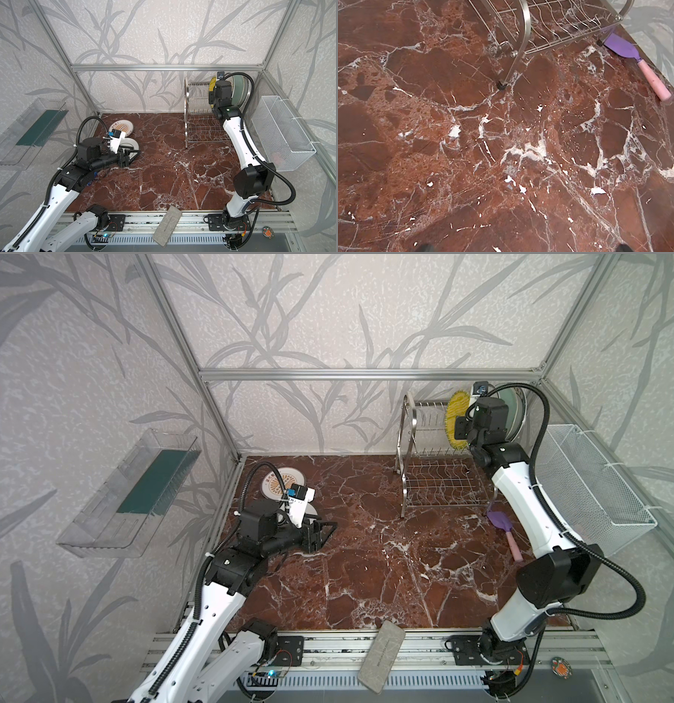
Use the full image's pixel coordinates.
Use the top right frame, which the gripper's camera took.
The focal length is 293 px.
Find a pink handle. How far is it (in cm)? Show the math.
Position in the image: (655, 82)
Opposite edges: (641, 60), (667, 99)
Apparent size = sqrt((667 - 641)**2 + (99 - 60)**2) = 47 px
Real size ~ 10.2 cm
Depth = focal length * real size / apparent size = 293 * 10.2 / 47 = 63.6 cm
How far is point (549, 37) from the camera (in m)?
0.63
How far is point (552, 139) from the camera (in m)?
0.49
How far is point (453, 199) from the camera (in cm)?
37.1
